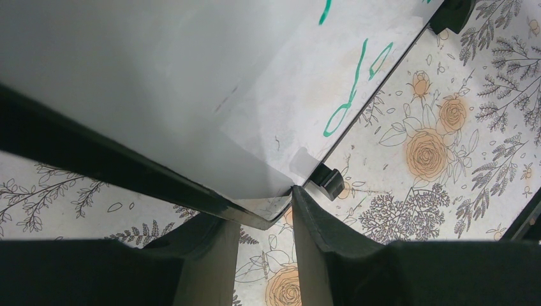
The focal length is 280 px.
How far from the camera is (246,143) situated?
7.1 cm

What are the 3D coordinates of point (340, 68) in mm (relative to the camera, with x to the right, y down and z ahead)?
(24, -31, 96)

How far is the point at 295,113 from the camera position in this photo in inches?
3.42

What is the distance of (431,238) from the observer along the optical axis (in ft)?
0.715

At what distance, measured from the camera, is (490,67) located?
0.757 feet

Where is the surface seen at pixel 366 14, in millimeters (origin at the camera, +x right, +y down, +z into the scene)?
(30, -45, 86)

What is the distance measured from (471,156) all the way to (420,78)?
0.262ft

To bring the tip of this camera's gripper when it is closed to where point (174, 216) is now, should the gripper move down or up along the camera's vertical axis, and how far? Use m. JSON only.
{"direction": "down", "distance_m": 0.019}

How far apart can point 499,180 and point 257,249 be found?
0.218m

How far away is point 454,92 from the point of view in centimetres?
22.2

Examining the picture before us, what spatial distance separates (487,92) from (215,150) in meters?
0.264

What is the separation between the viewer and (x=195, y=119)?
50 millimetres

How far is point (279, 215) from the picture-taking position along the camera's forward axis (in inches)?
6.51

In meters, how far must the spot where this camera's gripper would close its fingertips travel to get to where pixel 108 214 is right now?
0.096

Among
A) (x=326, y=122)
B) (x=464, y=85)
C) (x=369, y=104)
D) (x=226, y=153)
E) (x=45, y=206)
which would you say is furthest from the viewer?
(x=464, y=85)

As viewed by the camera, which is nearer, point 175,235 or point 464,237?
point 175,235

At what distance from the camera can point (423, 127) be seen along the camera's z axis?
0.215 m

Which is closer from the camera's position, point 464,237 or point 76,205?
point 76,205

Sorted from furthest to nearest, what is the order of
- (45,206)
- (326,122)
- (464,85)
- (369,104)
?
(464,85) > (369,104) > (45,206) > (326,122)

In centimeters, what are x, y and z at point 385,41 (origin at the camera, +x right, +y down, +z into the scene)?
(5.2, -5.3, 12.5)

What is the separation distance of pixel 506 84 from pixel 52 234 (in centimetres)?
35.5

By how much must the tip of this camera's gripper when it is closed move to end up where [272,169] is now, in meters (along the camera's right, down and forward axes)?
(0.003, -0.014, -0.048)

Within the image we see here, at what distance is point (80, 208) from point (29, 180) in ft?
0.097

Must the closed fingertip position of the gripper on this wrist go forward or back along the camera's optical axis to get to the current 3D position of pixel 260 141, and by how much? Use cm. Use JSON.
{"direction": "back", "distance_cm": 7.2}

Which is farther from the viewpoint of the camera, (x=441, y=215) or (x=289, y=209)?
(x=441, y=215)

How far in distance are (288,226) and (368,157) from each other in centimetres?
7.8

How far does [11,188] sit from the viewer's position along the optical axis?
0.149m
